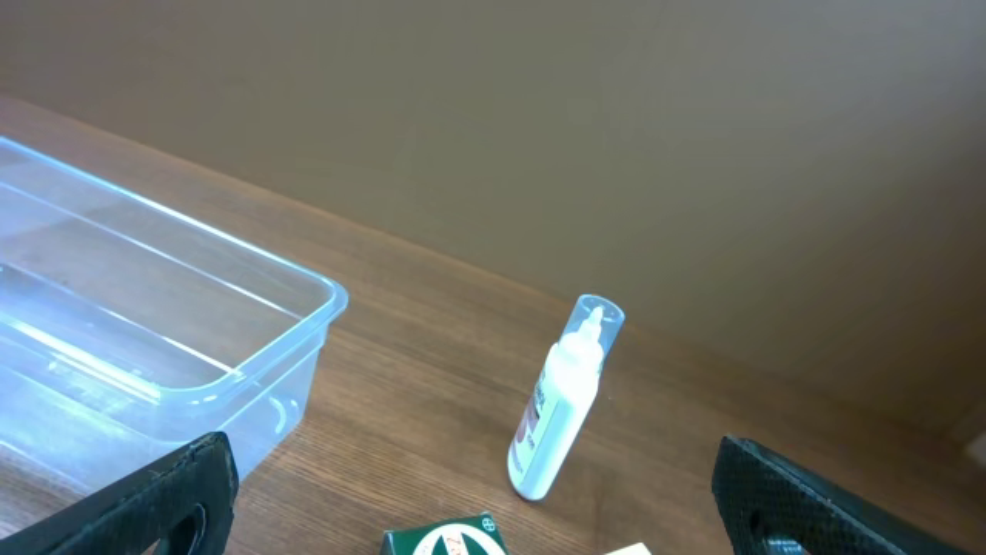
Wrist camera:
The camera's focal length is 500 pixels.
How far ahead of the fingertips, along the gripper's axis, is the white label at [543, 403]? Something like 17.9 cm.
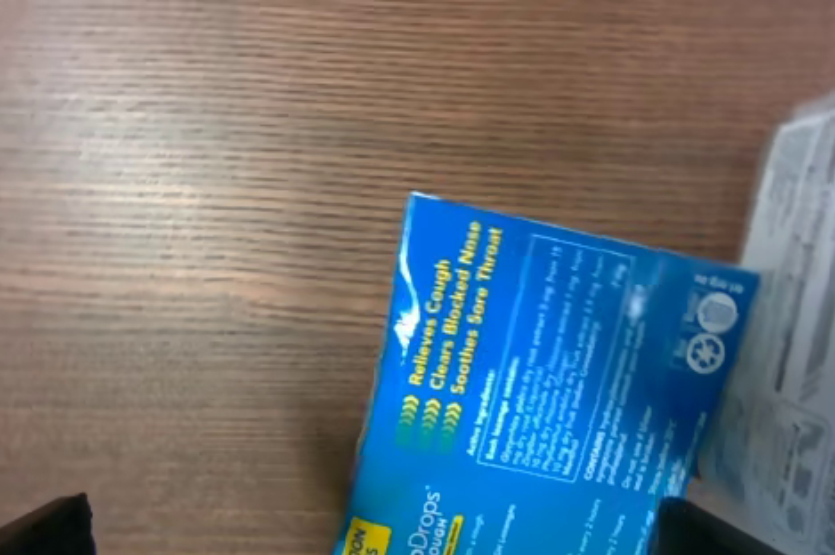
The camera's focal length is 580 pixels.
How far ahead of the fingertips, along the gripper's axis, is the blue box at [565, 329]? Something like 4.5 cm.
